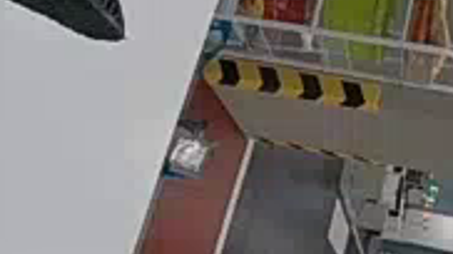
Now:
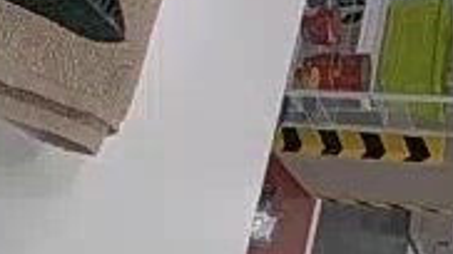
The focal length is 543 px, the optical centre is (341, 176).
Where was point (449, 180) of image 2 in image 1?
[381, 130]
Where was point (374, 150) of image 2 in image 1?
[311, 92]
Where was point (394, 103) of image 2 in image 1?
[334, 40]
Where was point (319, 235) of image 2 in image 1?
[249, 176]
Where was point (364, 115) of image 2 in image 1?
[305, 55]
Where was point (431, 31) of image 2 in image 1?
out of view
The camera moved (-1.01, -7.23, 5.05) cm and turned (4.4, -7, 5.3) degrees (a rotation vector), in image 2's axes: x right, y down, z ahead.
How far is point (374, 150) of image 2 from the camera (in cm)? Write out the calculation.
Match in image 1: (311, 92)
Lens distortion: small
Without the rotation = (311, 92) rotated by (-4.4, 7, -5.3) degrees = (372, 134)
Parallax in y = 134 - 150 = -16 px
Pixels from centre = 134 - 176 = -42 px
Depth = (focal length * move down - pixels from centre * move ahead) / parallax = (543 * (-7.23) - (-42) * 5.05) / (-16) = (-3925.89 - (-212.1)) / (-16) = -3713.79 / (-16) = 232.1 cm
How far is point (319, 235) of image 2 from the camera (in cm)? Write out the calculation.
Match in image 1: (249, 176)
Lens distortion: small
Without the rotation = (249, 176) rotated by (-4.4, 7, -5.3) degrees = (318, 223)
Parallax in y = 223 - 235 = -12 px
Pixels from centre = 223 - 176 = 47 px
Depth = (focal length * move down - pixels from centre * move ahead) / parallax = (543 * (-7.23) - 47 * 5.05) / (-12) = (-3925.89 - 237.35) / (-12) = -4163.24 / (-12) = 346.9 cm
